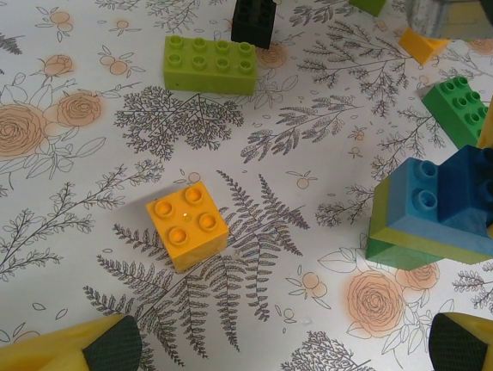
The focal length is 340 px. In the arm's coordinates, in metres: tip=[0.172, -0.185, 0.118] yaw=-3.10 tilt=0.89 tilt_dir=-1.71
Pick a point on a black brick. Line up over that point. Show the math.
Black brick: at (254, 21)
Spot straight below the gripper: (245, 342)
Gap right in the picture ~ -0.002 m
Gap up in the picture ~ 0.227 m
Picture right, in the arm's axes = (cos(yaw), sin(yaw)) = (cos(-3.10), sin(-3.10)) = (-0.999, -0.042)
Picture up, in the arm's axes = (-sin(yaw), cos(yaw)) = (0.042, -0.999)
Move = gap right * picture right + gap up * picture up = -0.002 * (-0.999, -0.042) + 0.227 * (0.042, -0.999) = (0.012, -0.227) m
Goal = tip + move = (0.172, -0.185) + (0.012, -0.227) = (0.184, -0.412) m
Length of the move = sqrt(0.012**2 + (-0.227)**2) = 0.227 m
Lined up before the move (within 0.02 m)? 0.227 >= 0.02, so no
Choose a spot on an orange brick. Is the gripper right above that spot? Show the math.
Orange brick: at (186, 224)
Spot straight below the gripper: (245, 342)
Gap right in the picture ~ -0.035 m
Gap up in the picture ~ 0.053 m
Picture right, in the arm's axes = (cos(yaw), sin(yaw)) = (cos(-3.10), sin(-3.10)) = (-0.999, -0.042)
Picture up, in the arm's axes = (-sin(yaw), cos(yaw)) = (0.042, -0.999)
Move = gap right * picture right + gap up * picture up = -0.035 * (-0.999, -0.042) + 0.053 * (0.042, -0.999) = (0.037, -0.051) m
Goal = tip + move = (0.172, -0.185) + (0.037, -0.051) = (0.209, -0.236) m
Length of the move = sqrt(0.037**2 + (-0.051)**2) = 0.063 m
Lined up (within 0.02 m)? 0.063 >= 0.02, so no
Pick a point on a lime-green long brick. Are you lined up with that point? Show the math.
Lime-green long brick: at (210, 64)
Spot straight below the gripper: (245, 342)
Gap right in the picture ~ -0.032 m
Gap up in the picture ~ 0.179 m
Picture right, in the arm's axes = (cos(yaw), sin(yaw)) = (cos(-3.10), sin(-3.10)) = (-0.999, -0.042)
Picture up, in the arm's axes = (-sin(yaw), cos(yaw)) = (0.042, -0.999)
Move = gap right * picture right + gap up * picture up = -0.032 * (-0.999, -0.042) + 0.179 * (0.042, -0.999) = (0.039, -0.177) m
Goal = tip + move = (0.172, -0.185) + (0.039, -0.177) = (0.211, -0.362) m
Length of the move = sqrt(0.039**2 + (-0.177)**2) = 0.181 m
Lined up (within 0.02 m)? 0.181 >= 0.02, so no
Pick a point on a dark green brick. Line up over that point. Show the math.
Dark green brick: at (457, 107)
Spot straight below the gripper: (245, 342)
Gap right in the picture ~ 0.161 m
Gap up in the picture ~ 0.170 m
Picture right, in the arm's axes = (cos(yaw), sin(yaw)) = (cos(-3.10), sin(-3.10)) = (-0.999, -0.042)
Picture up, in the arm's axes = (-sin(yaw), cos(yaw)) = (0.042, -0.999)
Move = gap right * picture right + gap up * picture up = 0.161 * (-0.999, -0.042) + 0.170 * (0.042, -0.999) = (-0.154, -0.177) m
Goal = tip + move = (0.172, -0.185) + (-0.154, -0.177) = (0.018, -0.362) m
Length of the move = sqrt((-0.154)**2 + (-0.177)**2) = 0.235 m
Lined up before the move (within 0.02 m)? 0.235 >= 0.02, so no
